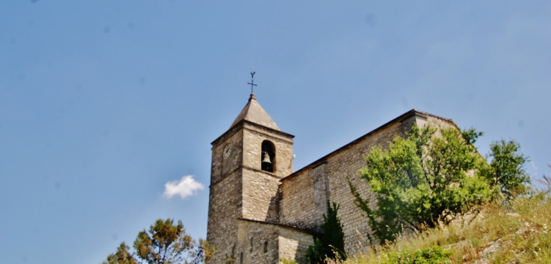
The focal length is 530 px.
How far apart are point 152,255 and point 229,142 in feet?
31.9

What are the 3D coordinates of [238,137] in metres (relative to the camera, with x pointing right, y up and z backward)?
(-1.77, -0.27, -25.61)

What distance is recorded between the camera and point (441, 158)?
16.7 meters

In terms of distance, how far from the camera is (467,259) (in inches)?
388

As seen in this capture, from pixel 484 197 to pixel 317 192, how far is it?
7752 mm

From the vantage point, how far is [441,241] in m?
11.5

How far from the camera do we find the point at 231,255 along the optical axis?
22.7 metres

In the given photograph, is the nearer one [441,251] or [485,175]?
[441,251]

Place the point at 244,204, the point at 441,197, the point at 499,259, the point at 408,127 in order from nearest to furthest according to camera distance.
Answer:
the point at 499,259
the point at 441,197
the point at 408,127
the point at 244,204

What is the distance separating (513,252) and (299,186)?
14634 mm

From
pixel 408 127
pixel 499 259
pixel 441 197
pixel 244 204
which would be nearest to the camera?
pixel 499 259

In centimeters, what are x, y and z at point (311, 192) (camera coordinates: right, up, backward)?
(152, -257, -2244)

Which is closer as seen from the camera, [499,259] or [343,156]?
[499,259]

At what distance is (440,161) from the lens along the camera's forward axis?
16.8 meters

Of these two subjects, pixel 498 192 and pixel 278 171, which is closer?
pixel 498 192

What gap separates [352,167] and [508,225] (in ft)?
35.3

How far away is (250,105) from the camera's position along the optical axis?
2791 centimetres

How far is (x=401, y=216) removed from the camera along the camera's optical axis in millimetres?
16109

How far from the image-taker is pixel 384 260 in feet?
36.9

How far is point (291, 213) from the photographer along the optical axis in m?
23.4

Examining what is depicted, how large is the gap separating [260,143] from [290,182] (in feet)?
8.88

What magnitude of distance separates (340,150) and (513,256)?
512 inches

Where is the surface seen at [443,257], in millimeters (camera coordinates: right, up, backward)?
(3273, -2449, -10320)
